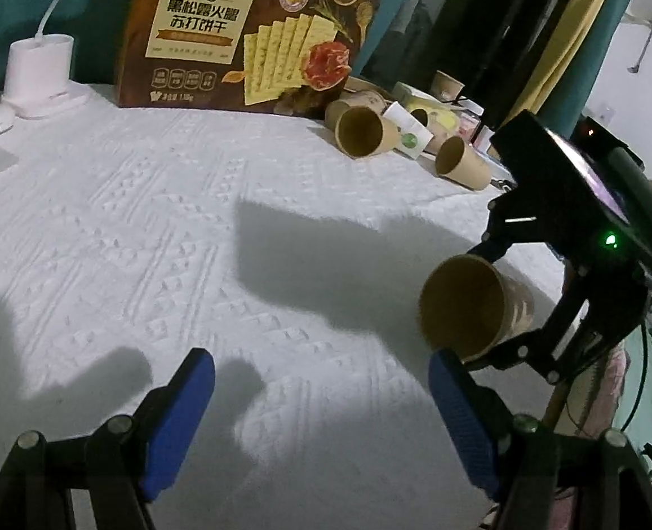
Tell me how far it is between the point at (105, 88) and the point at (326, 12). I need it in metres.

0.310 m

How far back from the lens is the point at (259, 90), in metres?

0.417 m

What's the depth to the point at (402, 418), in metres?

0.186 m

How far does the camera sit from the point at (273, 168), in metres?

0.341 m

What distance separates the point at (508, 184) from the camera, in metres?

0.656 m

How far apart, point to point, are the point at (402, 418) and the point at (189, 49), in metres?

0.415 m

